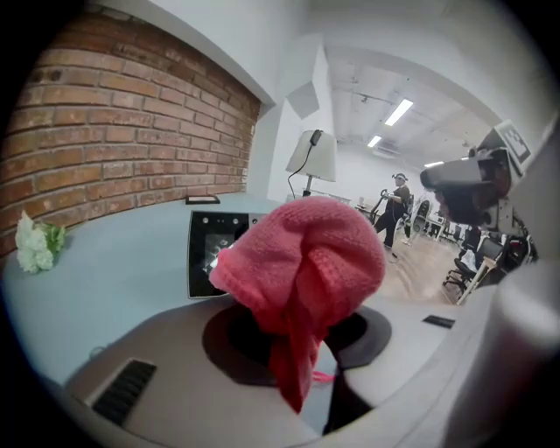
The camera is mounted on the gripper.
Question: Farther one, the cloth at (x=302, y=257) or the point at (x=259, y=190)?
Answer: the point at (x=259, y=190)

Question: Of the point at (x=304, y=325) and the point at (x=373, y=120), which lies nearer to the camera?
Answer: the point at (x=304, y=325)

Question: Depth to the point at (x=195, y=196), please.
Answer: 55.6 centimetres

